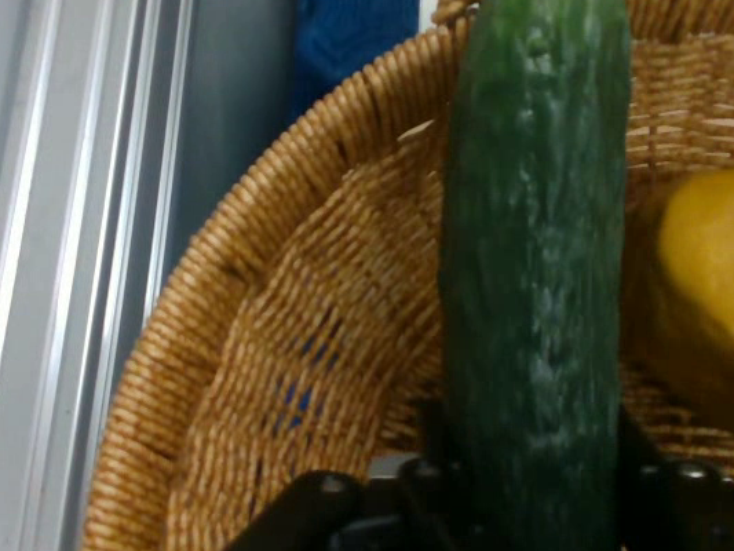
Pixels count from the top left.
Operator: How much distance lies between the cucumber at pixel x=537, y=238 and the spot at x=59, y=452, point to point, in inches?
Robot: Straight line: 9.6 inches.
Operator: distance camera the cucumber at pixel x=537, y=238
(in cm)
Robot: It's about 13.1 centimeters away.
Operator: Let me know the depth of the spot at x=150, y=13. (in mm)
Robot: The spot at x=150, y=13 sits about 398 millimeters away.
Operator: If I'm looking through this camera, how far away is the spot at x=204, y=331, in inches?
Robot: The depth is 8.0 inches.
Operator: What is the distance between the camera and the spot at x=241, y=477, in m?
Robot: Estimated at 0.216 meters.
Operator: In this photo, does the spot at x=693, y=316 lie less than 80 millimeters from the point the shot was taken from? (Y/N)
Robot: N
